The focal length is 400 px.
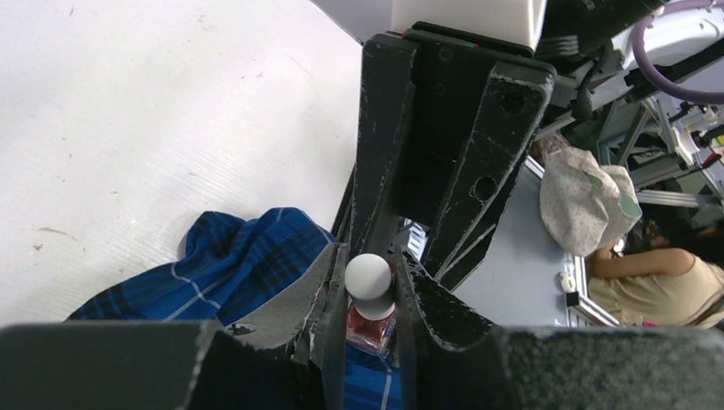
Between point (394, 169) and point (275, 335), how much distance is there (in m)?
0.107

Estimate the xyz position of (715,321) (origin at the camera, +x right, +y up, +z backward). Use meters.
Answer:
(1.211, -0.399, -1.304)

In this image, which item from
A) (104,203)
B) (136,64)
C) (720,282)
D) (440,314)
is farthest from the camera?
(720,282)

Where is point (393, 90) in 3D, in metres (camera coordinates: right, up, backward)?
(0.012, 0.045, -0.156)

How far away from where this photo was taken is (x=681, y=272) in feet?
4.105

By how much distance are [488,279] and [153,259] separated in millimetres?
498

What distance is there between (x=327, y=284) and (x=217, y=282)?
0.897 feet

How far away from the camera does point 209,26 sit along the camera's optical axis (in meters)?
0.501

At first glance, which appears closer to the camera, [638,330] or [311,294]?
[638,330]

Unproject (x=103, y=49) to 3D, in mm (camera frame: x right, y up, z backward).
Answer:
(-263, 159, -410)

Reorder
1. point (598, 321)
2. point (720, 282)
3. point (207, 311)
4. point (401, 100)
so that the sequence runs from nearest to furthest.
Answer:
1. point (401, 100)
2. point (207, 311)
3. point (598, 321)
4. point (720, 282)

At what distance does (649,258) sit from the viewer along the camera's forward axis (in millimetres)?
1336

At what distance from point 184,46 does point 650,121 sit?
2.581m

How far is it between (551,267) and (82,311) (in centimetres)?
77.1

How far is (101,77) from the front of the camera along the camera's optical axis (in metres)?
0.398

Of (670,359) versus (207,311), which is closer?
(670,359)

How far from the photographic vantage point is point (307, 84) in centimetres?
56.4

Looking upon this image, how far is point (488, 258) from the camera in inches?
26.58

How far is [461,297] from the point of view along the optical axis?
601mm

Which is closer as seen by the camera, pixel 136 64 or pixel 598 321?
pixel 136 64

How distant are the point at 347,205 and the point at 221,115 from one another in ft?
0.618

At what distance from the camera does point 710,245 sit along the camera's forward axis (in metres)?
1.339

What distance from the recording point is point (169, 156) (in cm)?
41.0
